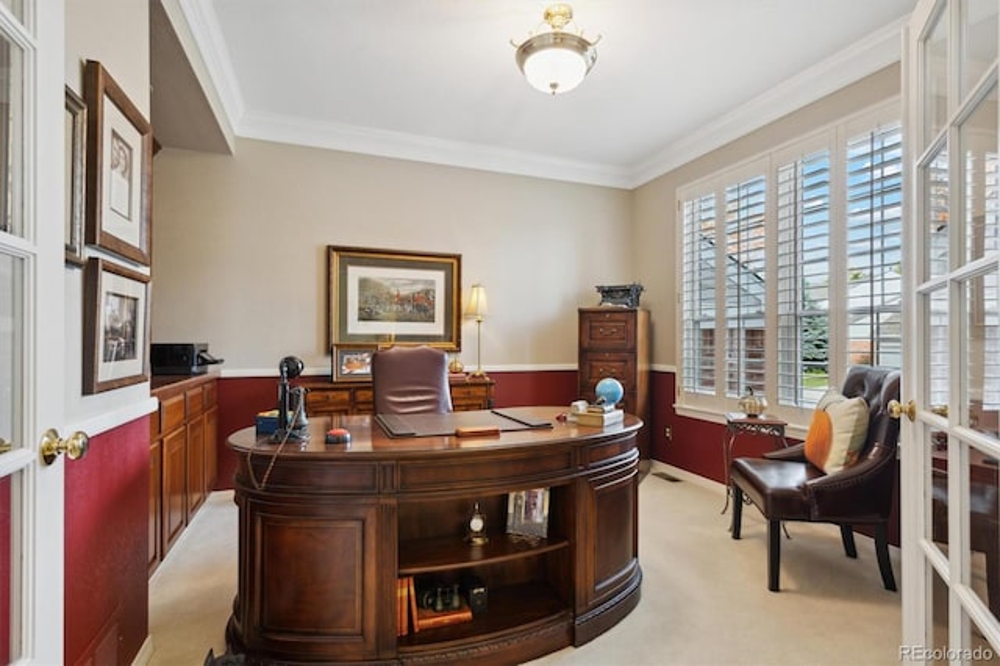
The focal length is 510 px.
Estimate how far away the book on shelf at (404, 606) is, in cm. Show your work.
Edge pixels: (404, 576), (401, 636)
Physical size ≈ 23.0 cm
Apparent size = √((404 − 401)² + (636 − 576)²) = 60 px
Depth = focal length × physical size / apparent size = 510 × 23.0 / 60 = 195.5 cm
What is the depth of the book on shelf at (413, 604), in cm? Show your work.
Edge pixels: (410, 576), (416, 633)
Physical size ≈ 22.0 cm
Apparent size = √((416 − 410)² + (633 − 576)²) = 57 px
Depth = focal length × physical size / apparent size = 510 × 22.0 / 57 = 196.8 cm
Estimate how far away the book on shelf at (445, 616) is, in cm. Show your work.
Edge pixels: (411, 618), (472, 618)
Physical size ≈ 23.9 cm
Apparent size = 472 − 411 = 61 px
Depth = focal length × physical size / apparent size = 510 × 23.9 / 61 = 199.8 cm
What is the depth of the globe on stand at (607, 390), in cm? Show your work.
Edge pixels: (609, 377), (609, 407)
Physical size ≈ 14.4 cm
Apparent size = 407 − 377 = 30 px
Depth = focal length × physical size / apparent size = 510 × 14.4 / 30 = 244.8 cm
